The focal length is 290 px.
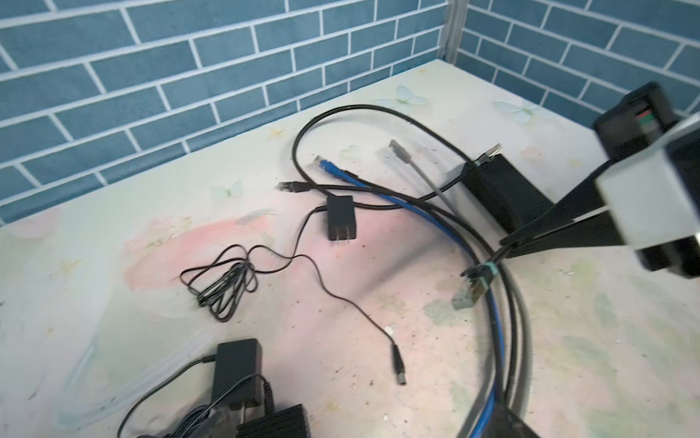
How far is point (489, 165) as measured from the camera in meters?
0.422

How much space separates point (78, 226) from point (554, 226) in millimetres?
518

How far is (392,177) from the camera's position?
0.448 metres

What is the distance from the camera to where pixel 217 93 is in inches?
19.56

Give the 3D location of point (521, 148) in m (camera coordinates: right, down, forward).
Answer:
(0.294, -0.109, 0.501)

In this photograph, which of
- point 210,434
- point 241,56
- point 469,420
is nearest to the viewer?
point 210,434

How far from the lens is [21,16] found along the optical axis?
339mm

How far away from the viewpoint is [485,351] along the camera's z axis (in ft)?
0.900

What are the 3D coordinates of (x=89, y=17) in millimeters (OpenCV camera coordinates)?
(-297, -213, 369)

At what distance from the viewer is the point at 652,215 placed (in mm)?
103

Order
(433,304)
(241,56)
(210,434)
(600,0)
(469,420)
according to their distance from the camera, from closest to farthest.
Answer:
(210,434) < (469,420) < (433,304) < (241,56) < (600,0)

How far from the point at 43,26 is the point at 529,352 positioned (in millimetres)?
604

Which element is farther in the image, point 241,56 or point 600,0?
point 600,0

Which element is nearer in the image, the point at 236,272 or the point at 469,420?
the point at 469,420

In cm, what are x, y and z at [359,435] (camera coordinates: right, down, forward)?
(0.8, 17.0, 22.8)

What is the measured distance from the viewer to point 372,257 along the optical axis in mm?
349

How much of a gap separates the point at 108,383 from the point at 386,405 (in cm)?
25.3

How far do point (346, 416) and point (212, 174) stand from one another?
0.364m

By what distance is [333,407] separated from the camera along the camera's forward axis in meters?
0.243

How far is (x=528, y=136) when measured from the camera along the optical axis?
52.5 cm

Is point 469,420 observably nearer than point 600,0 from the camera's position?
Yes

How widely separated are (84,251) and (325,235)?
28.6cm

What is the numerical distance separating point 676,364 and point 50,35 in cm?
73.7
